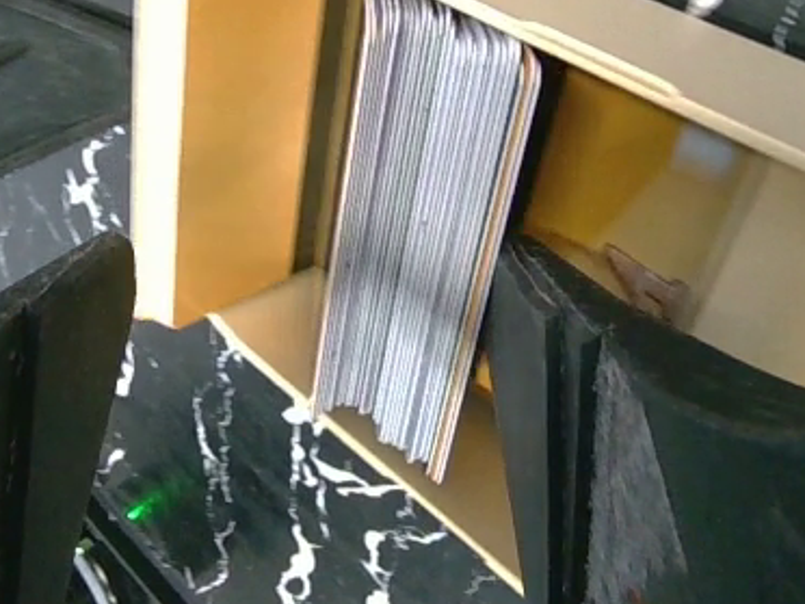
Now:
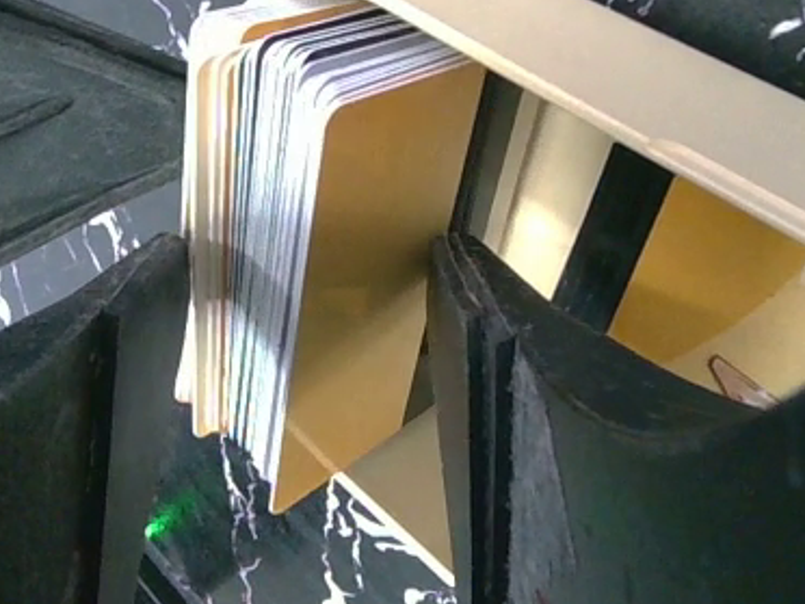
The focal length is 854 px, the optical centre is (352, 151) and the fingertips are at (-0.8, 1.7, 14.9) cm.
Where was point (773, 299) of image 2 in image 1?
[651, 186]
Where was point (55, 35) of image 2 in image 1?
out of view
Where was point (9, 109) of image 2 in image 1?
out of view
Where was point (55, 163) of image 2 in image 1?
[13, 104]
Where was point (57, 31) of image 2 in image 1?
out of view
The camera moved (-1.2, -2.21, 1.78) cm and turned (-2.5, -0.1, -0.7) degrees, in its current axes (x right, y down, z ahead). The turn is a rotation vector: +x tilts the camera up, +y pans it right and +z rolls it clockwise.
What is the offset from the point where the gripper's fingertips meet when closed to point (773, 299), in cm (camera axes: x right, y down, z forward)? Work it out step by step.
Match in image 1: (651, 186)
Lens distortion: small
Corrected for the turn = (651, 186) rotated by (2.5, 0.1, 0.7) degrees = (652, 152)
Disparity in y = 152 - 299 = -147 px
Pixels from centre = 152 - 151 = 1 px
Depth = (focal length * move down - pixels from centre * move ahead) / disparity = (854 * (-2.21) - 1 * 1.78) / (-147) = (-1887.34 - 1.78) / (-147) = -1889.12 / (-147) = 12.9 cm
Right of the camera = (x - centre x) * depth / focal length = (773 - 352) * 12.9 / 854 = 6.4 cm
Down from the camera = (y - centre y) * depth / focal length = (299 - 151) * 12.9 / 854 = 2.2 cm
Offset = (right, down, depth) - fingertips = (6.4, 2.2, 12.9) - (-0.8, 1.7, 14.9) = (7.2, 0.5, -2.0) cm
If I closed now, would that point be between the fingertips? no
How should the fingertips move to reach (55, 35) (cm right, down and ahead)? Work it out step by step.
Match in image 1: out of view, so can't triangulate
Estimated depth: about 16.3 cm
Right of the camera = (x - centre x) * depth / focal length = (55 - 352) * 16.3 / 854 = -5.7 cm
Down from the camera = (y - centre y) * depth / focal length = (35 - 151) * 16.3 / 854 = -2.2 cm
Offset = (right, down, depth) - fingertips = (-5.7, -2.2, 16.3) - (-0.8, 1.7, 14.9) = (-4.9, -3.9, 1.4) cm
If I closed now, would that point be between the fingertips? no
